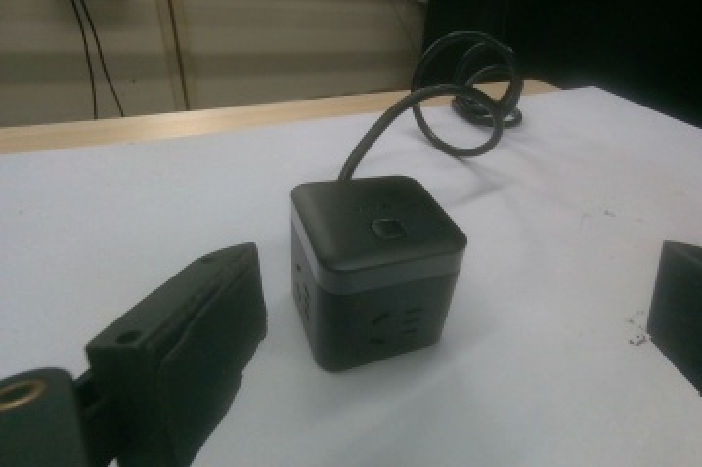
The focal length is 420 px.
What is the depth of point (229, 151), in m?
0.308
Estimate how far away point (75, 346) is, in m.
0.166
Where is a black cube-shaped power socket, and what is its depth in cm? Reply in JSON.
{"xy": [378, 241], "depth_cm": 15.6}
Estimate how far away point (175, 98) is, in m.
1.265
